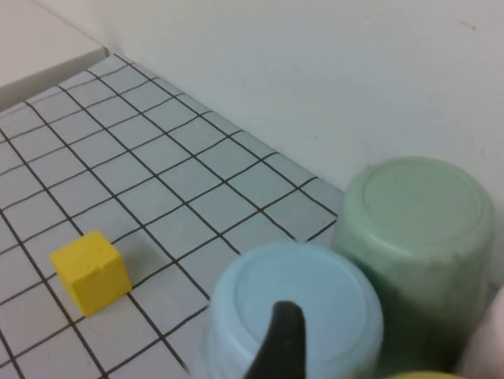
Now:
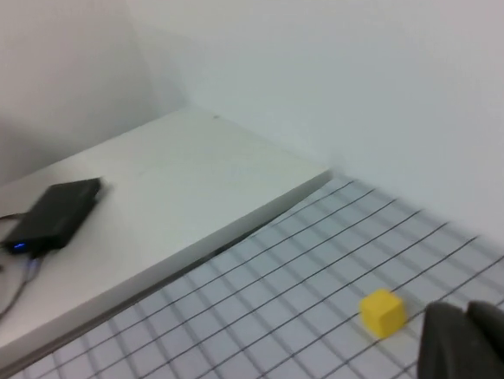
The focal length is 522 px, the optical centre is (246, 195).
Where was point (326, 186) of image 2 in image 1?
[97, 67]
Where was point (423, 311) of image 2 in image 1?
[167, 267]
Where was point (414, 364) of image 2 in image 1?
[124, 365]
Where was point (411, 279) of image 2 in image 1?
[168, 213]
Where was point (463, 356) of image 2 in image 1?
on the gripper
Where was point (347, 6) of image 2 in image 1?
out of view
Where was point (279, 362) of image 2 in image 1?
out of view
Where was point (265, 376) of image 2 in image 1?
out of view
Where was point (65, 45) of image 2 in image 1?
out of view
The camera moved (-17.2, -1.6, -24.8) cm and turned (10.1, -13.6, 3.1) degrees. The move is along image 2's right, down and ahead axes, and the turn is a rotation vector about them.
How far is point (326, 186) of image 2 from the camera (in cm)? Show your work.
Match in image 1: (97, 67)
Lens distortion: small
Corrected for the turn = (97, 67) rotated by (-10.1, 13.6, -3.1) degrees = (223, 169)
Disparity in x = 223 - 326 = -103 px
Pixels from centre = 223 - 246 = -23 px
Depth = (focal length * move right - pixels from centre * move ahead) / disparity = (522 * (-17.2) - (-23) * (-24.8)) / (-103) = (-8978.4 - 570.4) / (-103) = -9548.8 / (-103) = 92.7 cm
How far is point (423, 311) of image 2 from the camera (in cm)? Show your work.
Match in image 1: (167, 267)
Lens distortion: small
Corrected for the turn = (167, 267) rotated by (-10.1, 13.6, -3.1) degrees = (298, 365)
Disparity in x = 298 - 423 = -125 px
Pixels from centre = 298 - 246 = 52 px
Depth = (focal length * move right - pixels from centre * move ahead) / disparity = (522 * (-17.2) - 52 * (-24.8)) / (-125) = (-8978.4 - (-1289.6)) / (-125) = -7688.8 / (-125) = 61.5 cm
